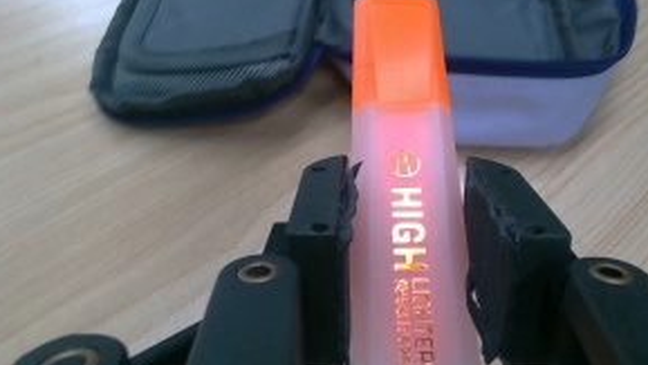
farther target (pixel (x=30, y=126), pixel (x=418, y=117)):
pixel (x=30, y=126)
the orange highlighter at pixel (x=409, y=216) camera range:
9.9 centimetres
pixel (x=418, y=117) to the orange highlighter at pixel (x=409, y=216) straight line:
2.6 centimetres
depth to pixel (x=315, y=86):
23.4 centimetres
